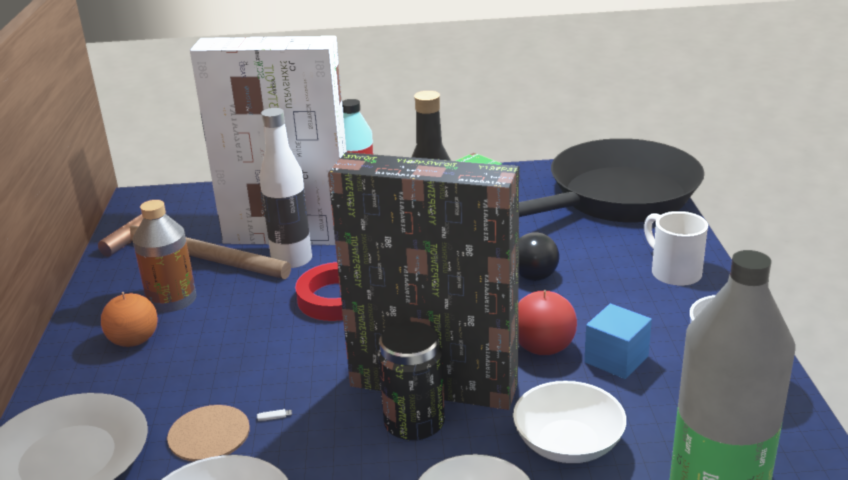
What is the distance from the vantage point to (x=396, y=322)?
1073 millimetres

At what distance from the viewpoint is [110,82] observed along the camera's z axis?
4.867 m

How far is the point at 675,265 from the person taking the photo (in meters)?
1.288

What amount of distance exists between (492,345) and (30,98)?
2.342 feet

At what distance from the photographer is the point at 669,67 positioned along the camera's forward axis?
4.697 metres

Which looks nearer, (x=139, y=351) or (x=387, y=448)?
(x=387, y=448)

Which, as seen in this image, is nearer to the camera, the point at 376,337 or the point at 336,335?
the point at 376,337

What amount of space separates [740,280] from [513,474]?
0.332m

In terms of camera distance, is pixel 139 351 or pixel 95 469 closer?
pixel 95 469

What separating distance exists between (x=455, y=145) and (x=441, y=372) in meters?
3.019

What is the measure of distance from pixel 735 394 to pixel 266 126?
752mm

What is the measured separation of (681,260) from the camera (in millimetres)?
1282

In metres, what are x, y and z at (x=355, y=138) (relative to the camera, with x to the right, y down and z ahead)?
(-0.106, -0.158, 1.481)

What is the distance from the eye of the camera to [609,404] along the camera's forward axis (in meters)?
1.048

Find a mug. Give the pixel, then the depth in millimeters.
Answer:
[677, 250], 1276 millimeters

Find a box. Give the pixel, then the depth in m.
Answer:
(239,128), 1.357 m

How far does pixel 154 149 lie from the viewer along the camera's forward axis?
4.102 m

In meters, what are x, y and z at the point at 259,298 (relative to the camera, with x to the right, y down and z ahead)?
(-0.228, 0.081, 1.320)

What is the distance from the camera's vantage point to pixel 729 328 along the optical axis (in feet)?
2.522
